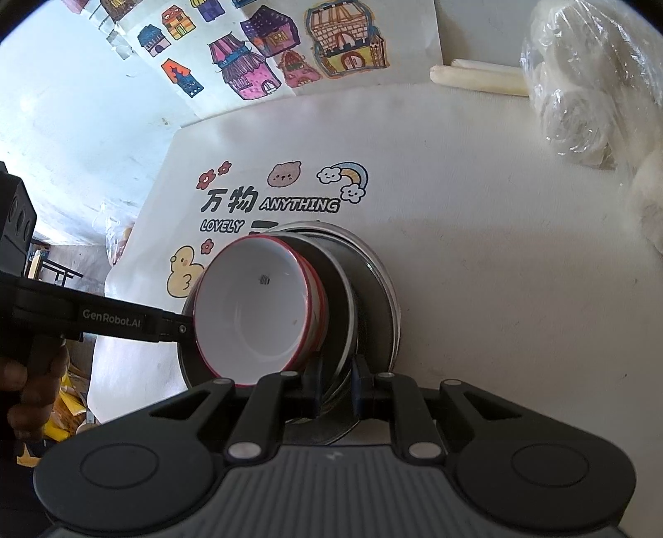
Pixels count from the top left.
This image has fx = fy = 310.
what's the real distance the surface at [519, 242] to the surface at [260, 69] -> 36.0 cm
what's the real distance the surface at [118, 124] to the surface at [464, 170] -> 63.8 cm
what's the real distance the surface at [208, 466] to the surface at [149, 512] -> 1.6 cm
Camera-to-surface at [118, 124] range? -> 44.4 cm
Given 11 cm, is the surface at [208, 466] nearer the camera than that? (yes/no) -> Yes
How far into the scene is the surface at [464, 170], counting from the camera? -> 22.5 cm
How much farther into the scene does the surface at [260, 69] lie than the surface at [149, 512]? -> 27.9 cm
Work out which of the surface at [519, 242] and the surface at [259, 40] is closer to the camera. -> The surface at [519, 242]
